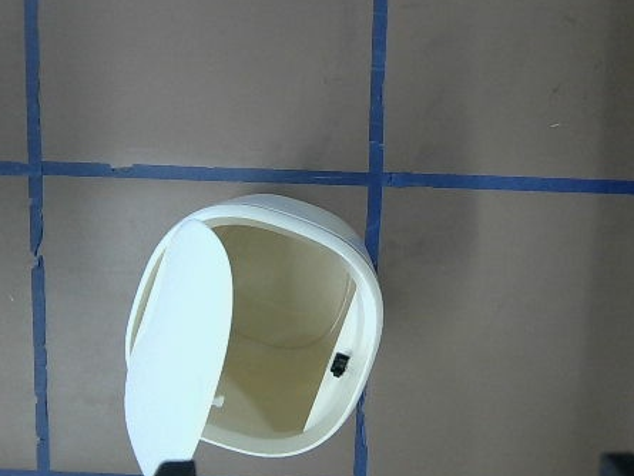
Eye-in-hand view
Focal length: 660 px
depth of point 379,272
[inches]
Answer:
18.9 inches
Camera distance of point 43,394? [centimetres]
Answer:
51.3 centimetres
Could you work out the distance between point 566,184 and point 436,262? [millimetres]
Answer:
107 millimetres
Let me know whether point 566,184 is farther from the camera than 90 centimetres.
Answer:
no
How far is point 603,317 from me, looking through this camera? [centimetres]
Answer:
47.3 centimetres
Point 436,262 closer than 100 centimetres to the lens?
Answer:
yes
